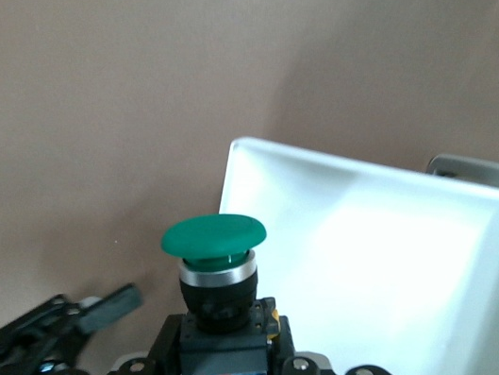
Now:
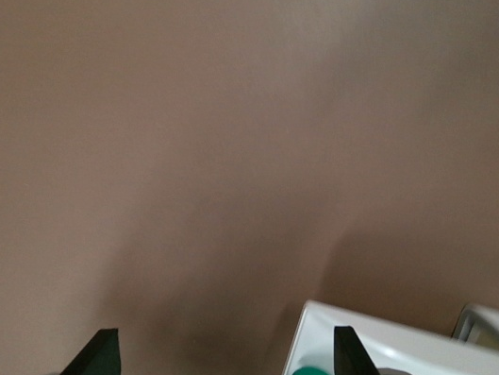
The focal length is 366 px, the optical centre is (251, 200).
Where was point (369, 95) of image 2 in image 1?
out of view
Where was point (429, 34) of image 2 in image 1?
out of view
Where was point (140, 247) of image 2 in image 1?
[31, 124]
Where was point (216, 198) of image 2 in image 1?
[121, 49]
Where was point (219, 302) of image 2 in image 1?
[142, 188]
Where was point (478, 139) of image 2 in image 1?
out of view
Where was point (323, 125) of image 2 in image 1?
out of view
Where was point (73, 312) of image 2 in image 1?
out of view
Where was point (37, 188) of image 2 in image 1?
out of view
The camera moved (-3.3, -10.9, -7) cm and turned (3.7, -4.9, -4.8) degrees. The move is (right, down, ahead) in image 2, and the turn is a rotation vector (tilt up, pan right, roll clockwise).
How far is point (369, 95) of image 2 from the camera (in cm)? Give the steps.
Same point in image 1: out of view, so can't triangulate
Estimated depth ≈ 34.7 cm
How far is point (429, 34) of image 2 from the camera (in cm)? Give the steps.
Same point in image 1: out of view, so can't triangulate
Estimated depth ≈ 33.2 cm
